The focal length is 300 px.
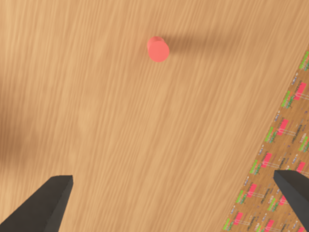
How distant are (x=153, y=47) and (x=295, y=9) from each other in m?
0.205

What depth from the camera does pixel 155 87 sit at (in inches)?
17.34

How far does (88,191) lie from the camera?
1.625ft

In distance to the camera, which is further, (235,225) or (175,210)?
(235,225)

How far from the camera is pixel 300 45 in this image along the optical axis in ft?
1.407

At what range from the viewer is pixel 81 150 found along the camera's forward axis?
46.9cm

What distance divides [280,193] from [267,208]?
108 mm

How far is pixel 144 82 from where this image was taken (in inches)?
17.21

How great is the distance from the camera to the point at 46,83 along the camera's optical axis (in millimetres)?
431

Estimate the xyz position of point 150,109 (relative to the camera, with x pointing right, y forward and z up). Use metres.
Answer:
(-0.006, 0.451, 0.010)

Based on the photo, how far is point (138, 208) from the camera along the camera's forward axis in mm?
511

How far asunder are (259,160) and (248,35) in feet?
3.873

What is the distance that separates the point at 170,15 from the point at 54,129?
23.7cm

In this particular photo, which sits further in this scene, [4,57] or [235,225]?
[235,225]

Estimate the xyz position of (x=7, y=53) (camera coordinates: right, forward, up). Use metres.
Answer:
(-0.202, 0.415, 0.086)

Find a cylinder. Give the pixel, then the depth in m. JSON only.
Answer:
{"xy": [158, 49], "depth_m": 0.363}

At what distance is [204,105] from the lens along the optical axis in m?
0.453
